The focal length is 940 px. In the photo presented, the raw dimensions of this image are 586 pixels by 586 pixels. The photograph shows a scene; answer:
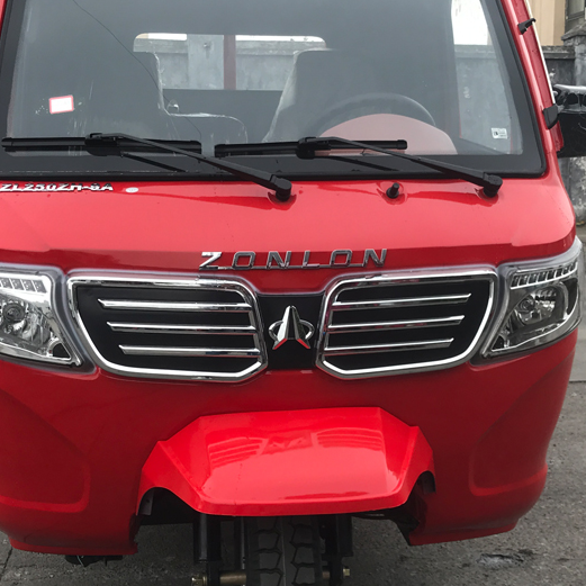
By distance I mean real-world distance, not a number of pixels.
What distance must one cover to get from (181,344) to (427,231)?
68cm

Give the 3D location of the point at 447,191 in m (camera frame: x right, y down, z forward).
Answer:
(0.41, -0.27, 2.52)

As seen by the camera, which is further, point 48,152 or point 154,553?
point 154,553

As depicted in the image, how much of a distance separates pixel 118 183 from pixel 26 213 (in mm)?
251

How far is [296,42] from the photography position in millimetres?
3045

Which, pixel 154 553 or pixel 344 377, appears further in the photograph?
pixel 154 553

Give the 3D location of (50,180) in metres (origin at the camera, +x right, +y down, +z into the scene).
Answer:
(-0.64, -0.30, 2.46)

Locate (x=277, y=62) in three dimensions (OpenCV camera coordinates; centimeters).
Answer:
(-5, -76, 311)

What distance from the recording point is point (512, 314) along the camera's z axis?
2423 millimetres

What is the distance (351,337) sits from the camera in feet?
7.59

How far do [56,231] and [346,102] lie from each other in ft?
3.48

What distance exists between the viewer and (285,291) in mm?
2271

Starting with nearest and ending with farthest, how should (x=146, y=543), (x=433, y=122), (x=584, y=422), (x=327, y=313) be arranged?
1. (x=327, y=313)
2. (x=433, y=122)
3. (x=146, y=543)
4. (x=584, y=422)

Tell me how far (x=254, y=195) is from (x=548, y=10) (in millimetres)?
24007

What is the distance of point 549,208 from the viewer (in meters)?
2.59

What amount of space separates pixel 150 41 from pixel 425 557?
2056mm

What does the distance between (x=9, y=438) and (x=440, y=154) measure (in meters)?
1.41

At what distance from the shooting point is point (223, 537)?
2571 millimetres

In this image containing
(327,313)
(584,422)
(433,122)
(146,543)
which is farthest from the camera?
(584,422)

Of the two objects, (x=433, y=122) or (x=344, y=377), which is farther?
(x=433, y=122)

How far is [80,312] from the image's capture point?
222 centimetres

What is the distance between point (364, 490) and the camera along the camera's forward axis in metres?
2.04

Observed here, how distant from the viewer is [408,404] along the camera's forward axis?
2.37 meters
